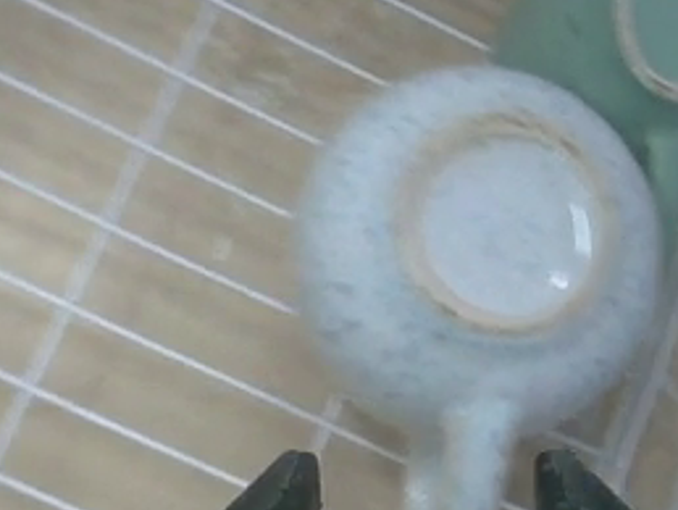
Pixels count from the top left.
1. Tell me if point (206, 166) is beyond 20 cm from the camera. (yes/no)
yes
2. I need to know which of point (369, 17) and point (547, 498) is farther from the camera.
point (369, 17)
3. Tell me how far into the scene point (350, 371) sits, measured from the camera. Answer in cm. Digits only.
24.4
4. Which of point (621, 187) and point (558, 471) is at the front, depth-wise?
point (558, 471)
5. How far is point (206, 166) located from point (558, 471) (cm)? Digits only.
25.8
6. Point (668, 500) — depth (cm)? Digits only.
36.0
